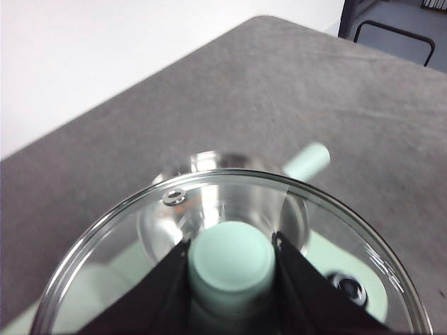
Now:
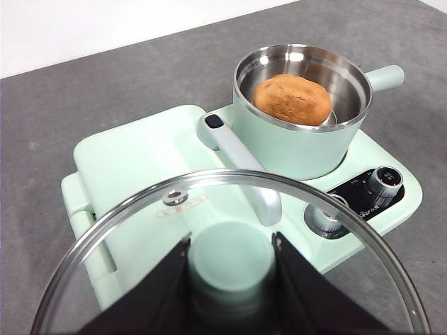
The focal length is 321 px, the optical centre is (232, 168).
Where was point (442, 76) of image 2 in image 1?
[353, 110]
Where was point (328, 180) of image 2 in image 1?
hidden
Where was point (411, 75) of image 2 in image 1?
[325, 117]
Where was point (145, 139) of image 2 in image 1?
out of view
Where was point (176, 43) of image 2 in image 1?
[60, 143]
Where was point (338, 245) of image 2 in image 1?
out of view
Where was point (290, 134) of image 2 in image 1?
hidden
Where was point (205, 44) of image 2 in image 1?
[96, 135]
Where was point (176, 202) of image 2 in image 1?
moved
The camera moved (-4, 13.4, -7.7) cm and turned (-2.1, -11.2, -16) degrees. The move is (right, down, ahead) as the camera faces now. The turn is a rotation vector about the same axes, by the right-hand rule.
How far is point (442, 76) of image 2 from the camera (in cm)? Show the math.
Match in image 1: (353, 110)
Lens distortion: small
Corrected for the turn = (353, 110) rotated by (2.1, 11.2, 16) degrees = (447, 140)
Parallax in y = 140 − 76 = 64 px
Pixels from centre = 140 − 168 = -28 px
Depth = (focal length × move down − pixels from centre × move ahead) ÷ parallax = (321 × 13.4 − (-28) × (-7.7)) ÷ 64 = (4301.4 − 215.6) ÷ 64 = 4085.8 ÷ 64 = 63.8 cm
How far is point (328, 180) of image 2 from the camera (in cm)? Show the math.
Match in image 1: hidden, so can't triangulate
Depth by eye ≈ 38.5 cm
